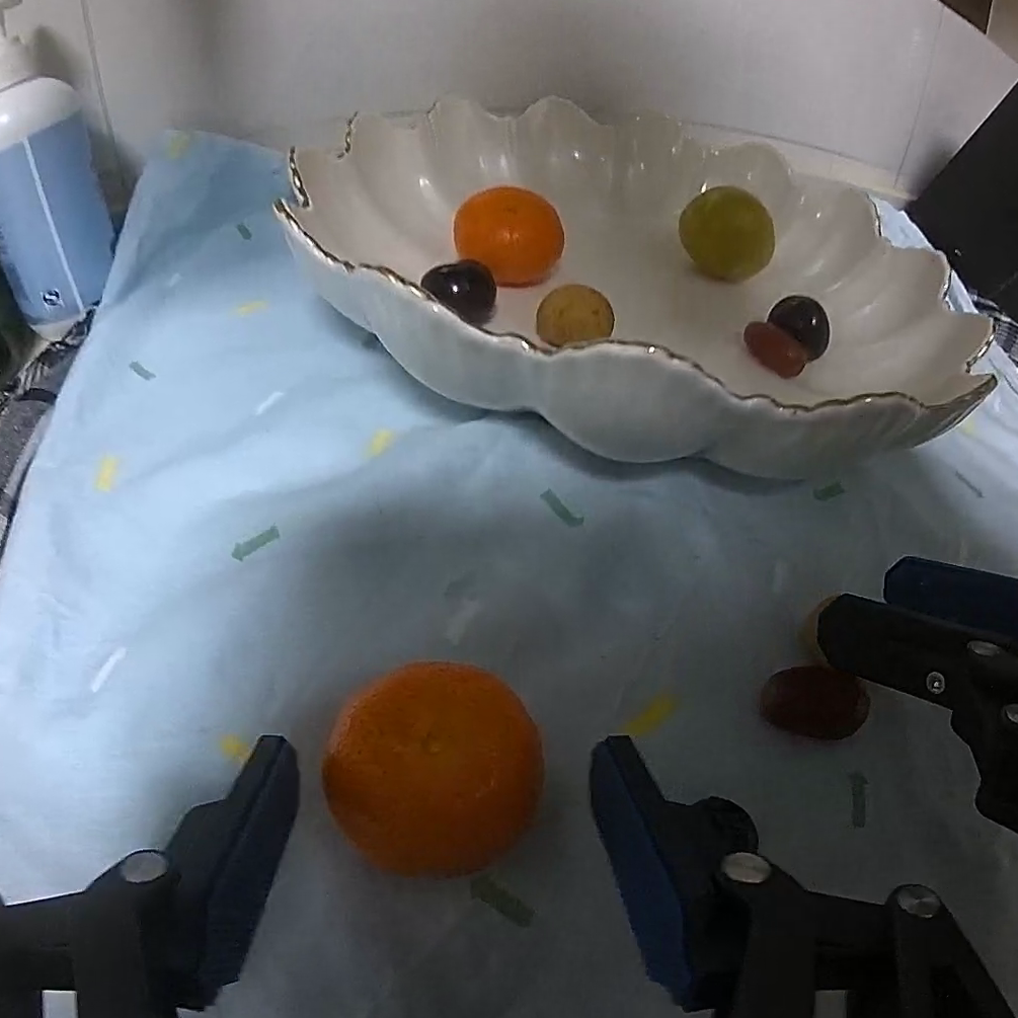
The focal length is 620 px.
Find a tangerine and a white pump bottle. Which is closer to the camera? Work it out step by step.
Tangerine: at (433, 770), depth: about 10.9 cm
White pump bottle: at (30, 173), depth: about 17.5 cm
Comparison: 10.9 < 17.5
Closer to the camera: tangerine
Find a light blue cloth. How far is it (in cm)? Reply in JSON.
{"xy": [248, 467], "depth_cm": 18.9}
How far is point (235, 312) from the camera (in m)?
0.245
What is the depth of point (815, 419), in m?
0.122
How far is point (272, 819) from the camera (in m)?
0.095
